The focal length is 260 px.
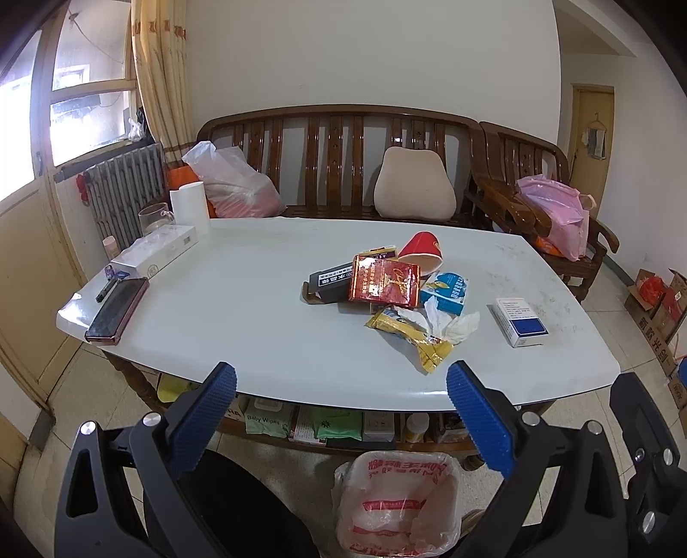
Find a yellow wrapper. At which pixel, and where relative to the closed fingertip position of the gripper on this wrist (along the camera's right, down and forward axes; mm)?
[412,337], offset (77, 16, 141)

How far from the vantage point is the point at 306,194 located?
1377 millimetres

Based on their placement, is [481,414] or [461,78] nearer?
[481,414]

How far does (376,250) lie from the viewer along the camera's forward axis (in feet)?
1.333

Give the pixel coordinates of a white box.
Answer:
(154,255)

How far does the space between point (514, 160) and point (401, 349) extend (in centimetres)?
156.6

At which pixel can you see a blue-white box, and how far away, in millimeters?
(447,289), 336 millimeters

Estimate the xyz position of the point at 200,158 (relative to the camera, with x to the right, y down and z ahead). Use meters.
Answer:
(-0.597, -0.558, 0.909)

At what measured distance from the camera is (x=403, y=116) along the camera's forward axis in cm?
117.2

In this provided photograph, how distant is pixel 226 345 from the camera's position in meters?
0.304

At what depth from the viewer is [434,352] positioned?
0.260 metres

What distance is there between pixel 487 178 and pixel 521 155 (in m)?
0.417

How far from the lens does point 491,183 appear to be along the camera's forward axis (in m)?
1.064

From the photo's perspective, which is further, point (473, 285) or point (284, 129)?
point (284, 129)

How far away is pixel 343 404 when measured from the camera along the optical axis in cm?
25.2

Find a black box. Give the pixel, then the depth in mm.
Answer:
(329, 283), 365 mm

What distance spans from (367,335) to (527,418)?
0.862ft

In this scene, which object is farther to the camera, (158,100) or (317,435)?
(158,100)

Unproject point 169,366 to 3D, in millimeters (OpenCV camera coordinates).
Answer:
(-217, 98, 274)

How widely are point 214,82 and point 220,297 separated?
1571 mm

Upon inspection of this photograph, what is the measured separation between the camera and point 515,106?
1.044m

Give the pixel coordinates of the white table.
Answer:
(241, 326)

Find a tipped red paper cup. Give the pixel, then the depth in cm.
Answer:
(421, 253), 39.5 cm
